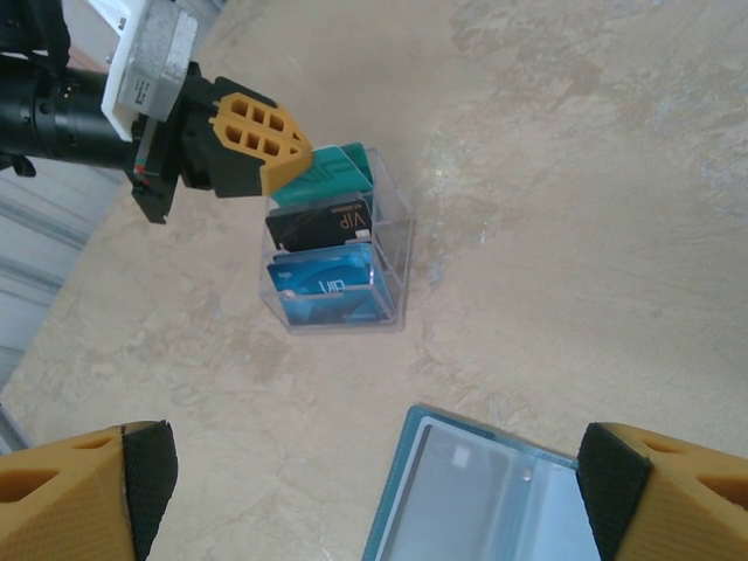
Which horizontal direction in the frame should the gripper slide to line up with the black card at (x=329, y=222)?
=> left
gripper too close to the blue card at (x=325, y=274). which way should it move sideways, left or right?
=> right
